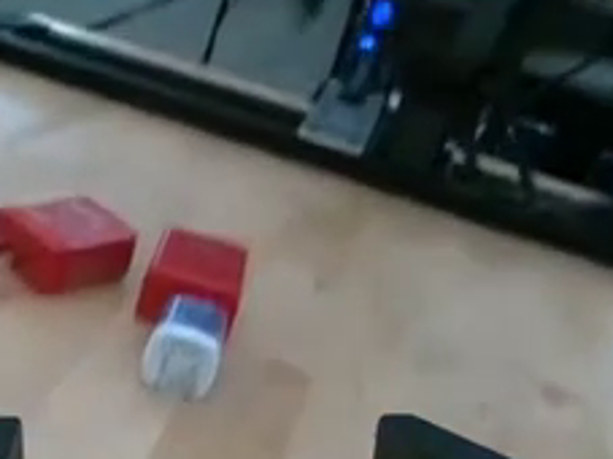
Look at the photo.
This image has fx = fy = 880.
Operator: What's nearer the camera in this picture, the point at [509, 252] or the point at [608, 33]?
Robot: the point at [608, 33]
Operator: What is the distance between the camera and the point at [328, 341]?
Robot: 17 inches
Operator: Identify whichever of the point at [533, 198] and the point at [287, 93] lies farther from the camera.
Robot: the point at [287, 93]
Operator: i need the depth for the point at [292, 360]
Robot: 16 inches
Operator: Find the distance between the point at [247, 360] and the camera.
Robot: 16 inches
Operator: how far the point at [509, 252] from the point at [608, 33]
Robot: 11 inches
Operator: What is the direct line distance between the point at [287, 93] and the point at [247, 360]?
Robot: 16 inches
